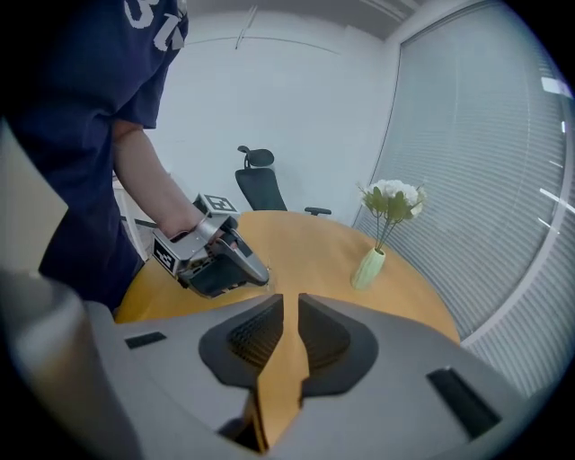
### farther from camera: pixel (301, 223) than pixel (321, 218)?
no

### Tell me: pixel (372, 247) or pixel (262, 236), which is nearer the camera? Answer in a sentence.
Looking at pixel (372, 247) and pixel (262, 236), the camera sits closer to pixel (262, 236).

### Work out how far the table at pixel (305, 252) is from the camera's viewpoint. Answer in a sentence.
The camera's distance to the table at pixel (305, 252) comes out to 445 mm.

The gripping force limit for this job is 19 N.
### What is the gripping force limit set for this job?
19 N

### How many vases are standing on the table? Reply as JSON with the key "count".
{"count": 1}

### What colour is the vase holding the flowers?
Pale green

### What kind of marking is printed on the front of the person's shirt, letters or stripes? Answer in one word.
Letters

